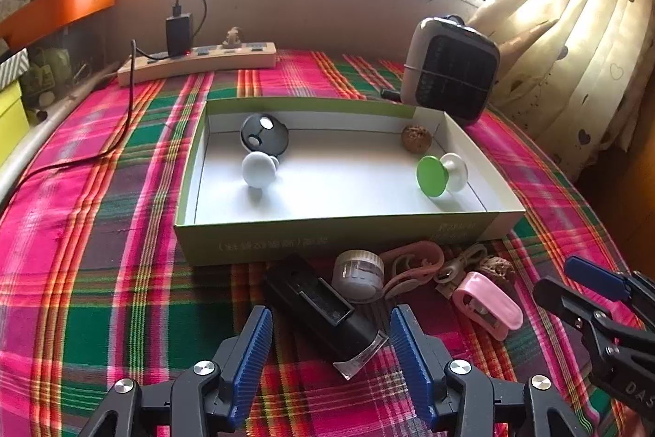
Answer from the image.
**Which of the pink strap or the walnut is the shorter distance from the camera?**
the pink strap

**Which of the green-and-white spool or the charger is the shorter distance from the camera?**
the green-and-white spool

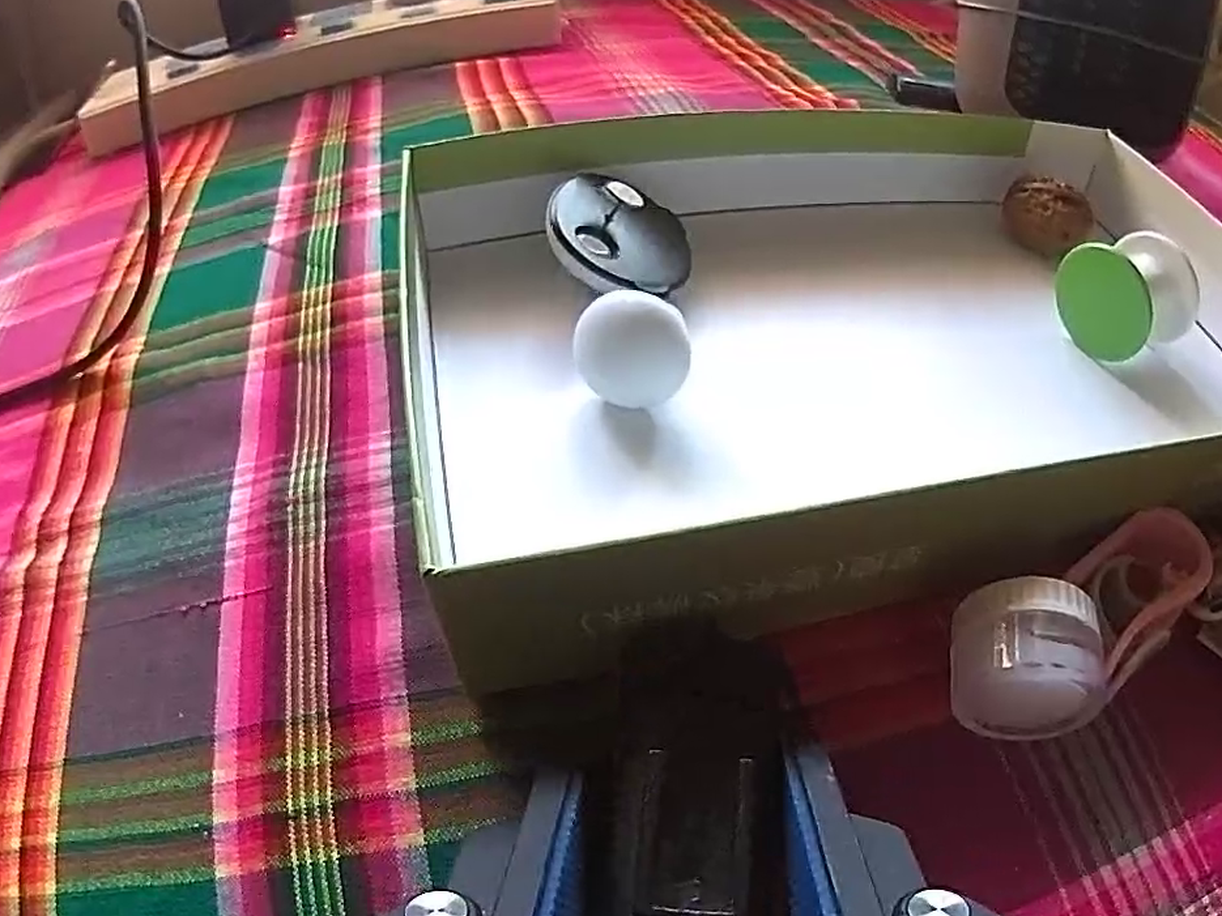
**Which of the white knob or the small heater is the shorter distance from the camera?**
the white knob

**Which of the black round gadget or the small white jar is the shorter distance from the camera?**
the small white jar

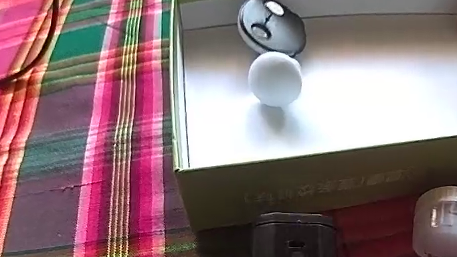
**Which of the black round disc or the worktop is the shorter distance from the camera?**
the worktop

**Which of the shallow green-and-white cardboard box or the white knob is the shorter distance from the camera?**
the shallow green-and-white cardboard box

